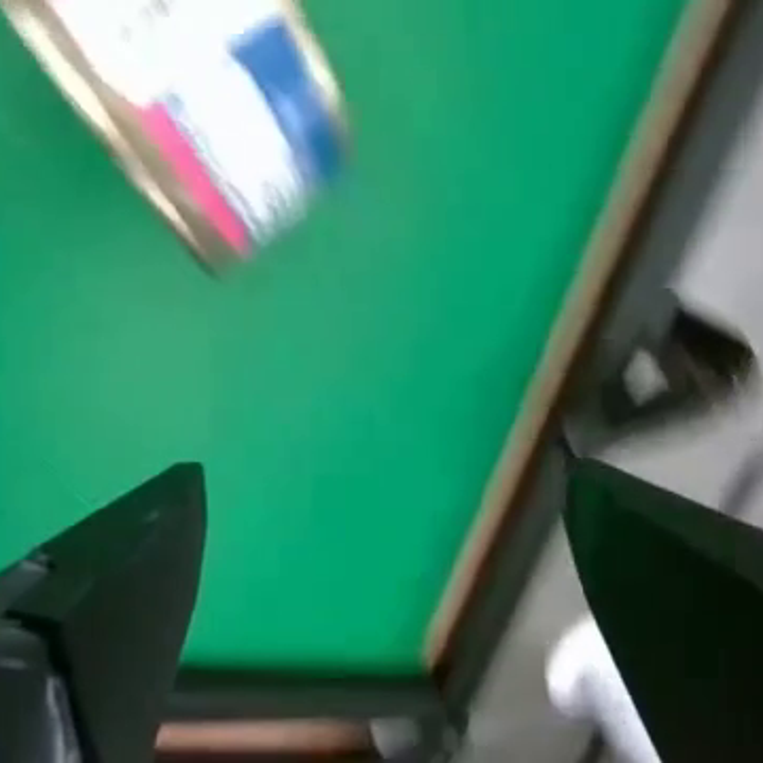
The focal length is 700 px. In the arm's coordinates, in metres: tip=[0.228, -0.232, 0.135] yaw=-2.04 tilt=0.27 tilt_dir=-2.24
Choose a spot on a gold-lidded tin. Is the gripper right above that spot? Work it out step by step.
Gold-lidded tin: at (196, 77)
Spot straight below the gripper: (227, 270)
Gap right in the picture ≈ -0.018 m
Gap up in the picture ≈ 0.060 m
Picture right, in the arm's axes = (cos(yaw), sin(yaw)) = (cos(-2.04), sin(-2.04)) = (-0.452, -0.892)
Picture up, in the arm's axes = (-sin(yaw), cos(yaw)) = (0.892, -0.452)
Move = gap right × picture right + gap up × picture up = -0.018 × (-0.452, -0.892) + 0.060 × (0.892, -0.452) = (0.062, -0.011) m
Target = tip + move = (0.228, -0.232) + (0.062, -0.011) = (0.290, -0.243) m
Distance to move = √(0.062² + (-0.011)²) = 0.063 m
Lined up (within 0.02 m)? 0.063 ≥ 0.02, so no
